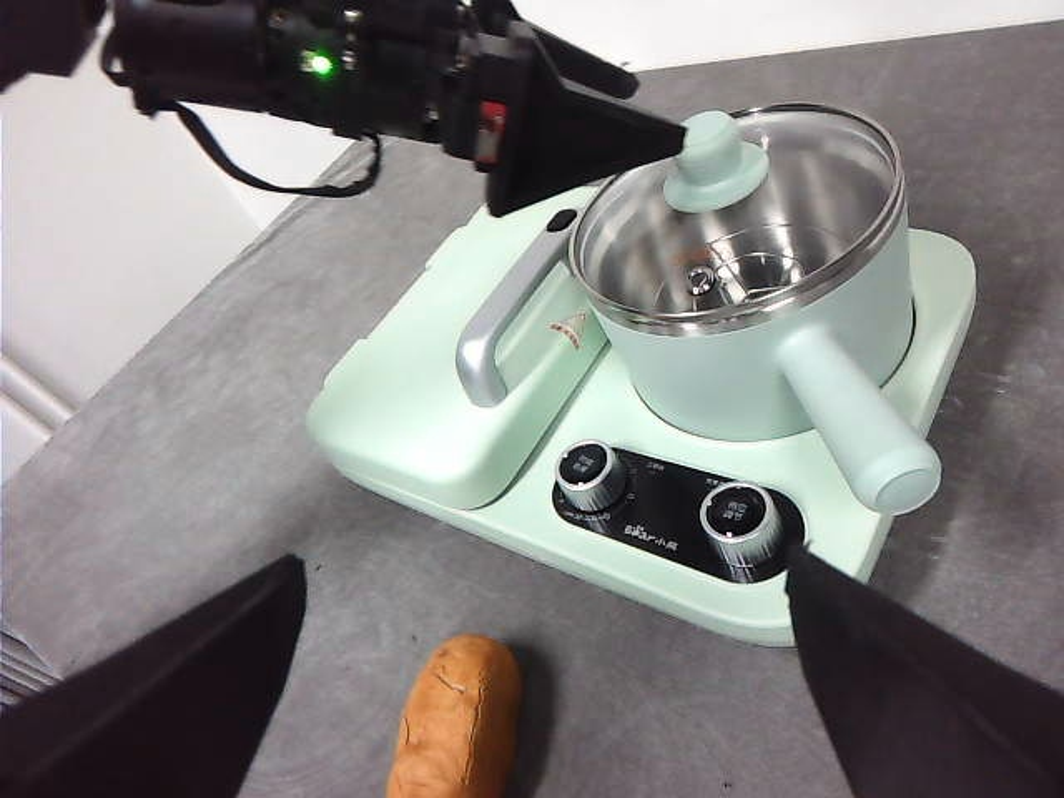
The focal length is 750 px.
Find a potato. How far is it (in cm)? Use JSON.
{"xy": [459, 717], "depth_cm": 35.2}
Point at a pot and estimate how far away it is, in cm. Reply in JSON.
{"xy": [748, 359], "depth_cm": 33.2}
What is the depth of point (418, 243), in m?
0.773
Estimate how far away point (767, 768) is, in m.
0.329
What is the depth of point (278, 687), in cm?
11.3
